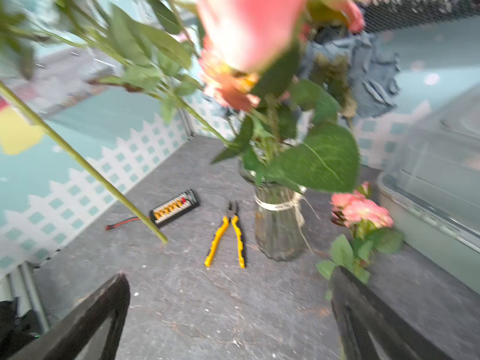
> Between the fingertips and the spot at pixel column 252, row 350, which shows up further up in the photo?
In the photo, the fingertips appear further up.
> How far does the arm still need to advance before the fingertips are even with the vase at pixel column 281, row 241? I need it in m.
0.222 m more.
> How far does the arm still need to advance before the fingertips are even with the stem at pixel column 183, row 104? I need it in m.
0.212 m more.
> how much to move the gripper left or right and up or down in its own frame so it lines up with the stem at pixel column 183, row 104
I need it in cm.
In the tool frame, pointing the fingers straight at the stem at pixel column 183, row 104 calls for a shift of 5.8 cm to the left and 4.7 cm up.
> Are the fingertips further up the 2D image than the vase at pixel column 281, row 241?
No.
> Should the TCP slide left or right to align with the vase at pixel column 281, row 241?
It's right for the vase at pixel column 281, row 241.
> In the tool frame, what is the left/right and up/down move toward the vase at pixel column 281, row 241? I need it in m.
Move the gripper 0.102 m to the right and 0.185 m down.
